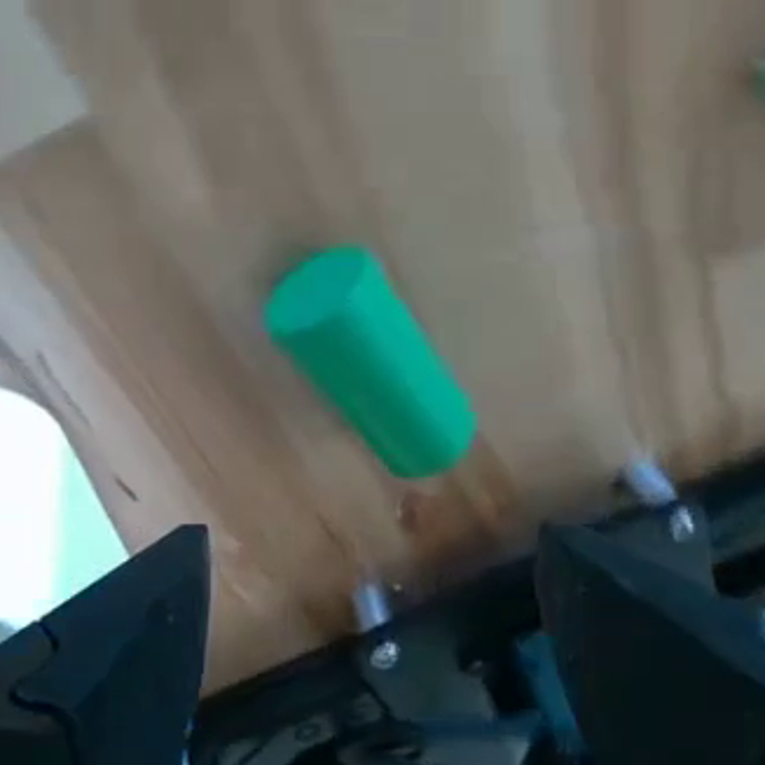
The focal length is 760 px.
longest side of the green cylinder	0.070 m.
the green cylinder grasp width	0.030 m.
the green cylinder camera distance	0.188 m.
